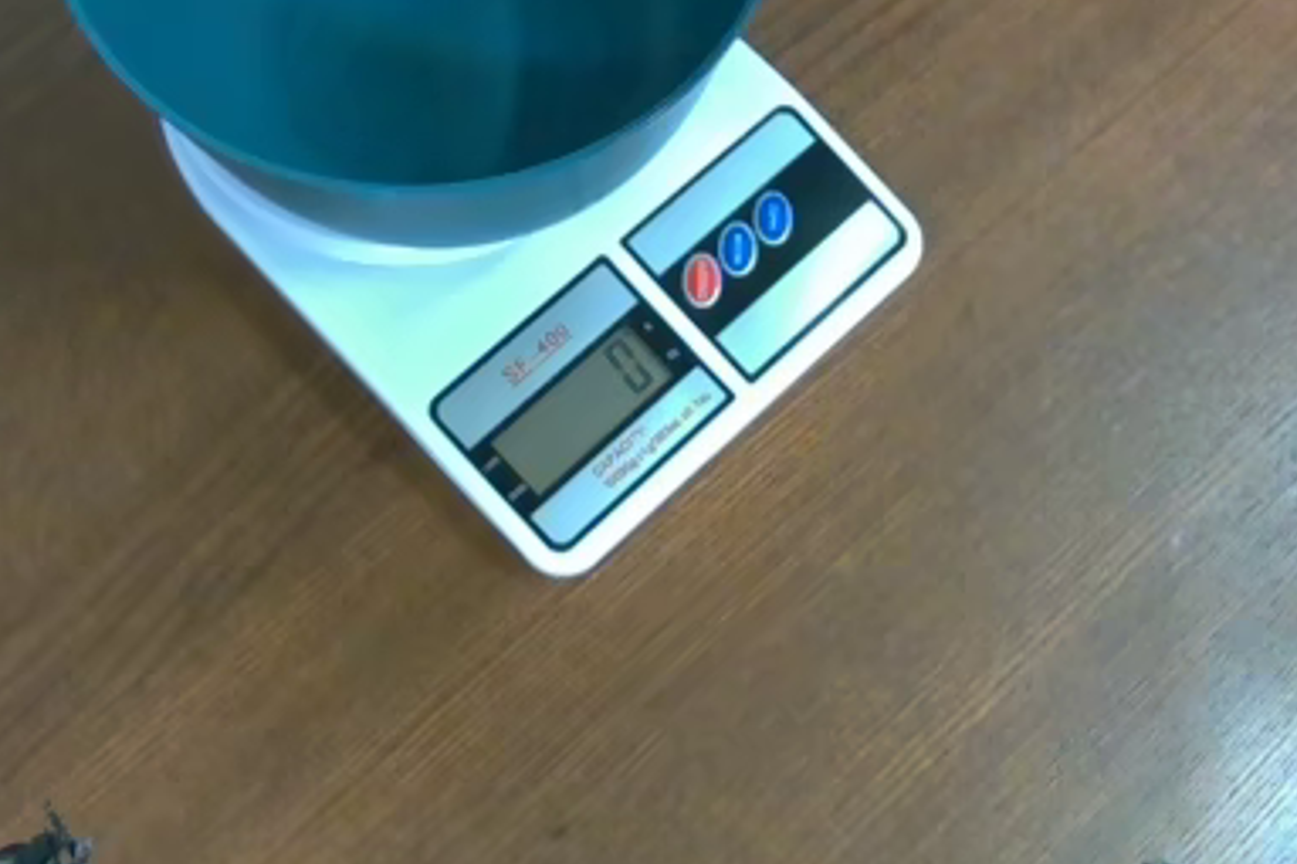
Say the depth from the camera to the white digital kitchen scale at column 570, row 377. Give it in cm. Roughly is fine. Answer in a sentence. From the lens, the white digital kitchen scale at column 570, row 377 is about 31 cm away.
